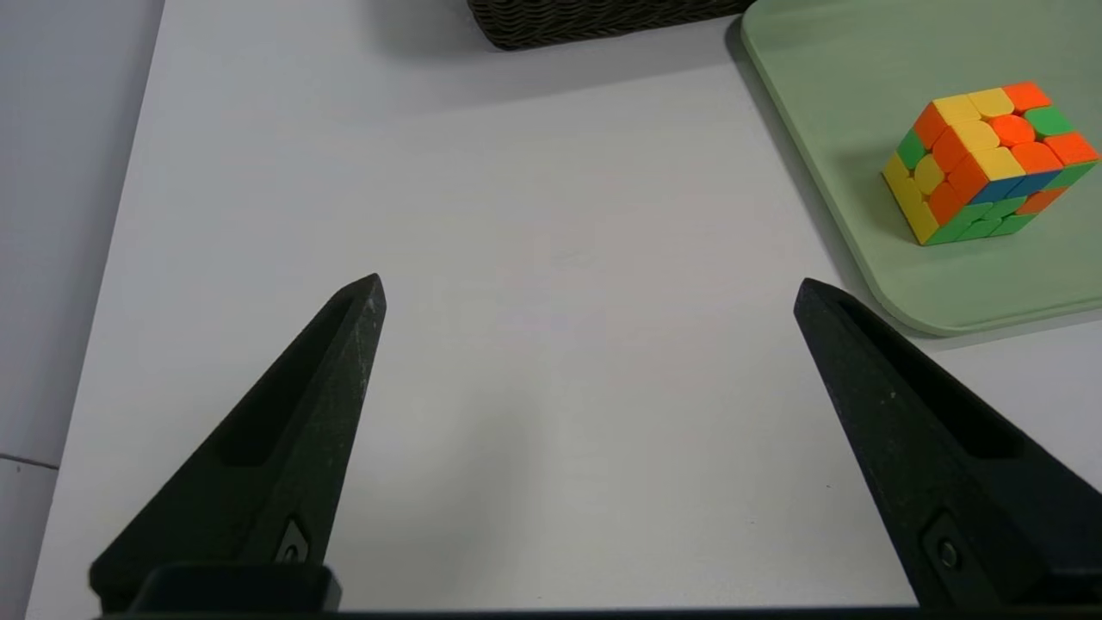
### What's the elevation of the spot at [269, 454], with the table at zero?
19.2 cm

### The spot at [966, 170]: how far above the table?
5.1 cm

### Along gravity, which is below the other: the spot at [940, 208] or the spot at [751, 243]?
The spot at [751, 243]

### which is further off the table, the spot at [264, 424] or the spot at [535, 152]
The spot at [264, 424]

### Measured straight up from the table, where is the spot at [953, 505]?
18.3 cm

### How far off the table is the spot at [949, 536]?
18.0 cm

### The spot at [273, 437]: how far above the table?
19.1 cm

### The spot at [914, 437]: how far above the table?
18.0 cm

